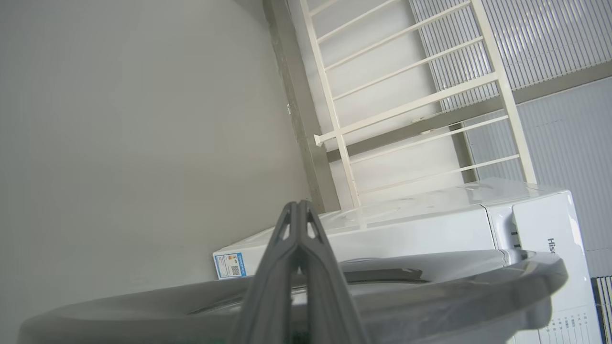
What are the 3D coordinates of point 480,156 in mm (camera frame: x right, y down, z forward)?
(810, -42, 1062)

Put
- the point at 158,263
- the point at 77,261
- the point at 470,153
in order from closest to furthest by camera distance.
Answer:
the point at 77,261 → the point at 158,263 → the point at 470,153

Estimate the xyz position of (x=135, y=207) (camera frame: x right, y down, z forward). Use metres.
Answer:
(-0.381, 0.093, 0.508)

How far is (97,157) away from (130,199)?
4.28 inches

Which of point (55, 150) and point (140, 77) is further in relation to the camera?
point (140, 77)

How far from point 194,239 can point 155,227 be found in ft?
0.360

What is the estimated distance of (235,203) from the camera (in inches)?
30.22

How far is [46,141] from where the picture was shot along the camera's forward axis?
0.400 metres

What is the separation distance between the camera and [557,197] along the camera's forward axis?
33.3 cm

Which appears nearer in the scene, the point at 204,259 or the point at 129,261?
the point at 129,261

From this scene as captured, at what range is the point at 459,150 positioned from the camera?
110.1 cm

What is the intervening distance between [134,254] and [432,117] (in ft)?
4.106

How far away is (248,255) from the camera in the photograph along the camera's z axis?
1.923 feet

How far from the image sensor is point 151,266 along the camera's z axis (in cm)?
50.8

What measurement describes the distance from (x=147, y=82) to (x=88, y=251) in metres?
0.414

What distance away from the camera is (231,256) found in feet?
2.010

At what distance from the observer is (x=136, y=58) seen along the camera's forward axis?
1.889ft
